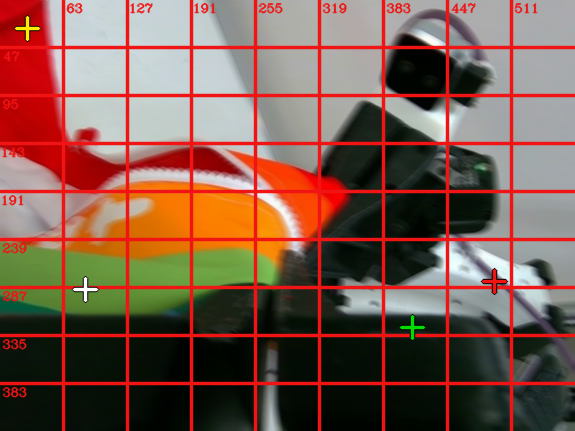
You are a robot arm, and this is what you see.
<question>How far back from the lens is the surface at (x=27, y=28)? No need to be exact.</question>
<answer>Looks like 376 millimeters.</answer>
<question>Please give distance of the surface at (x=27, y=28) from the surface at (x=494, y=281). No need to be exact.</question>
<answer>About 551 millimeters apart.</answer>
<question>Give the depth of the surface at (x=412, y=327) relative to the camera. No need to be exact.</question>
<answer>About 33 millimeters.</answer>
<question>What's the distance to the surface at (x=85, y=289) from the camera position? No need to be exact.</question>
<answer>93 millimeters.</answer>
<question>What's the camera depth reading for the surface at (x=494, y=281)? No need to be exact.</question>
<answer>It's 403 millimeters away.</answer>
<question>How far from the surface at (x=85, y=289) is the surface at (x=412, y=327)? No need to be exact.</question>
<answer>roughly 85 millimeters</answer>
